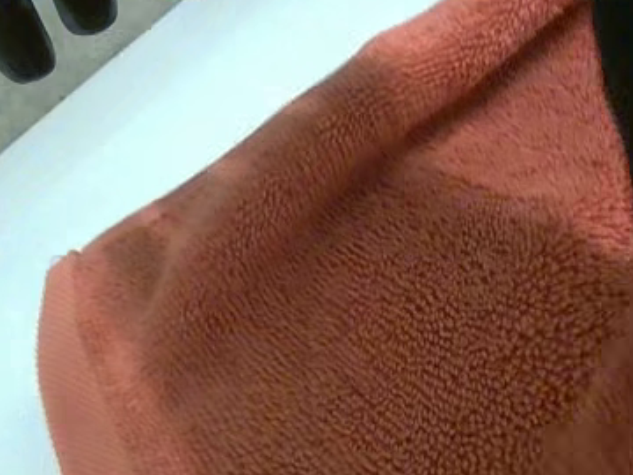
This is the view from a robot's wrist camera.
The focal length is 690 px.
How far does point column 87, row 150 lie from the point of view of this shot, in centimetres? Roughly 42.7 centimetres from the viewpoint.
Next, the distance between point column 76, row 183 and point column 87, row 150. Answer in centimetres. I'd say 3.6 centimetres.
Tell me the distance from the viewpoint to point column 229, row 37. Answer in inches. It's about 17.0 inches away.
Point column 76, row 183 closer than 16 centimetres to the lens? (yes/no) No.
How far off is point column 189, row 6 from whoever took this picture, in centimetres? About 52.6 centimetres from the camera.
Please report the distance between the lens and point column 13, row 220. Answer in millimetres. About 410 millimetres from the camera.
